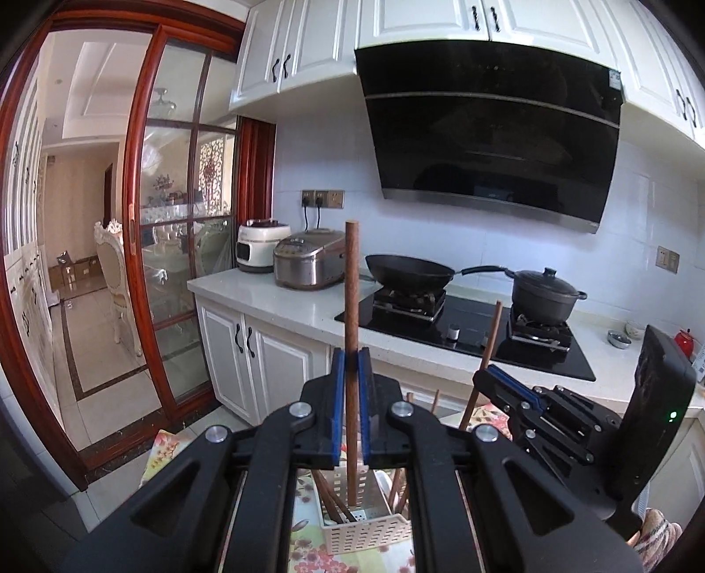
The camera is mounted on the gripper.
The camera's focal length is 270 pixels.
Operator: How far back from the lens is the surface at [276, 304]?
Robot: About 36.0 in.
Operator: Is the surface at [226, 273] farther from the camera than the surface at [554, 238]?
Robot: Yep.
Operator: How far away does the surface at [568, 244] sit from the point where this was shot?
Robot: About 33.3 in.
Operator: distance camera the surface at [413, 171]
Robot: About 37.0 in.
Operator: What's the range from the camera to the surface at [419, 293]?
Robot: About 33.5 in.
Operator: How far off is the surface at [275, 69] from whoever took this picture?
Robot: About 33.7 in.
